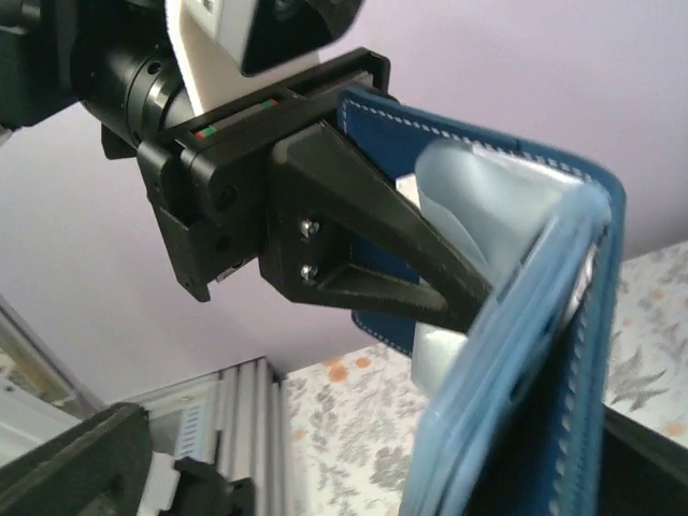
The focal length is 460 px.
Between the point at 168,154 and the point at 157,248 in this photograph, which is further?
the point at 157,248

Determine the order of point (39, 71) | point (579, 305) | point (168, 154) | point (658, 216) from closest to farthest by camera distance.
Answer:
point (579, 305) < point (168, 154) < point (39, 71) < point (658, 216)

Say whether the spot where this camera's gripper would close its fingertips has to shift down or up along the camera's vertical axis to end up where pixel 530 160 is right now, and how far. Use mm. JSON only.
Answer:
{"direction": "up", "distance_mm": 55}

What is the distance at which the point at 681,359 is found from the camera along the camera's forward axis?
520 millimetres

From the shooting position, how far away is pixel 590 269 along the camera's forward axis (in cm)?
7.5

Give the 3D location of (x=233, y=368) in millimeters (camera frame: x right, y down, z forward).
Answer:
(-176, 176, 735)

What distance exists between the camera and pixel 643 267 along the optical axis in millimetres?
654

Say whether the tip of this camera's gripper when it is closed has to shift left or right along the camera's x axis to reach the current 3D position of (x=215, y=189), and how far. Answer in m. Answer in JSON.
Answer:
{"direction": "left", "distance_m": 0.038}

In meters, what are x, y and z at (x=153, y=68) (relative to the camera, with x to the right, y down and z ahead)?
(-0.070, -0.069, 0.169)

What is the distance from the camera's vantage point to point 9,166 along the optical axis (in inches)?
21.17

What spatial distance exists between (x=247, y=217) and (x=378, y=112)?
5.1cm

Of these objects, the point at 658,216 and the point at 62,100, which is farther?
the point at 658,216

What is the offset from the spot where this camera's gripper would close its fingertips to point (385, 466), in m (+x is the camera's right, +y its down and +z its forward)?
(0.044, 0.203, 0.428)

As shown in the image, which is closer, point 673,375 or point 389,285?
point 389,285

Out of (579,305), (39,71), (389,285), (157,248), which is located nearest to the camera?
(579,305)

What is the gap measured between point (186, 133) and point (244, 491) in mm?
505

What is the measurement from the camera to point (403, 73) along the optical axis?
54.1cm

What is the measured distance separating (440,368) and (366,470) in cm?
43.5

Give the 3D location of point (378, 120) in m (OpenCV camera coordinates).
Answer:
(0.010, -0.039, 0.132)

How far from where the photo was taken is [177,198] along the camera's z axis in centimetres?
13.3

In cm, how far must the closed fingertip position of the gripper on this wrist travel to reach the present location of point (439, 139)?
7.2

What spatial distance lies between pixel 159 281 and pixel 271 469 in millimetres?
293

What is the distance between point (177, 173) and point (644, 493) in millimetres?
126

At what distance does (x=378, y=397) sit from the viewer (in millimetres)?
608

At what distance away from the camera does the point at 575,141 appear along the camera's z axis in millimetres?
613

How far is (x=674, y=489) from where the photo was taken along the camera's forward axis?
0.209 feet

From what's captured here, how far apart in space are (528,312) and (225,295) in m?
0.632
